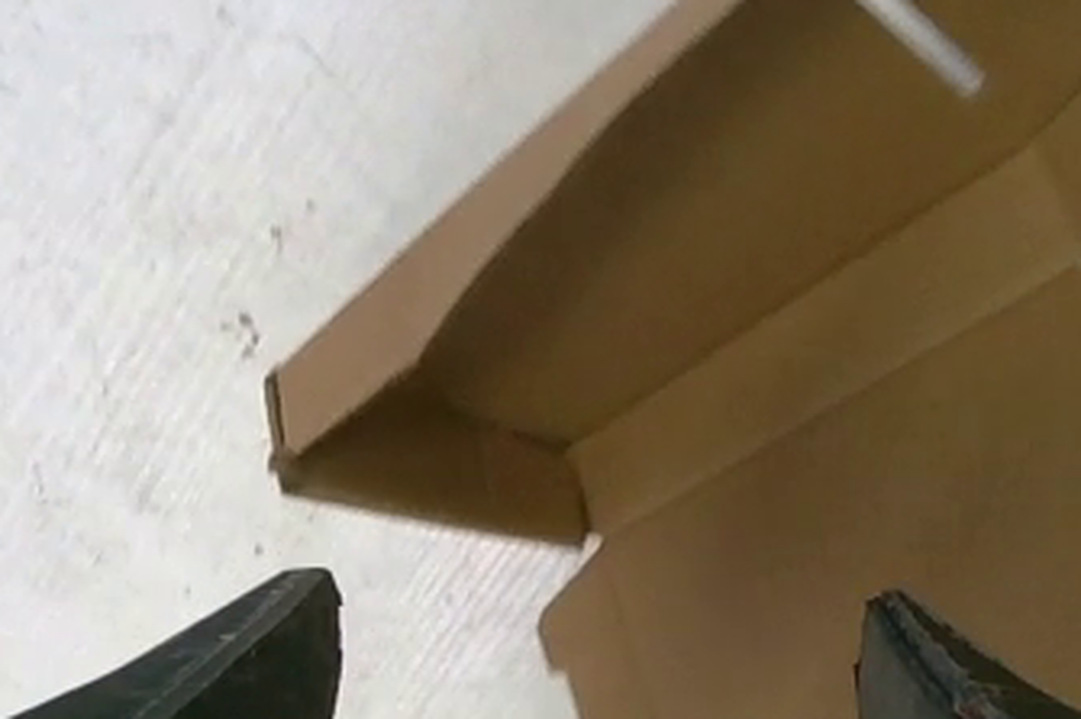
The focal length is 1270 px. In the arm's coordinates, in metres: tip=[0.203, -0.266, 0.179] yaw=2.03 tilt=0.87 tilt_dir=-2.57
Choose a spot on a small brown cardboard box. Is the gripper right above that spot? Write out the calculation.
Small brown cardboard box: at (766, 324)
Spot straight below the gripper: (699, 531)
Offset right in the image ≈ 0.015 m
Offset up in the image ≈ 0.045 m
Image right, in the arm's axes = (cos(yaw), sin(yaw)) = (cos(2.03), sin(2.03)) = (-0.443, 0.896)
Image up, in the arm's axes = (-sin(yaw), cos(yaw)) = (-0.896, -0.443)
Move = offset right × image right + offset up × image up = 0.015 × (-0.443, 0.896) + 0.045 × (-0.896, -0.443) = (-0.047, -0.006) m
Goal = tip + move = (0.203, -0.266) + (-0.047, -0.006) = (0.156, -0.272) m
Distance to move = √((-0.047)² + (-0.006)²) = 0.047 m
Lined up (within 0.02 m)? 0.047 ≥ 0.02, so no
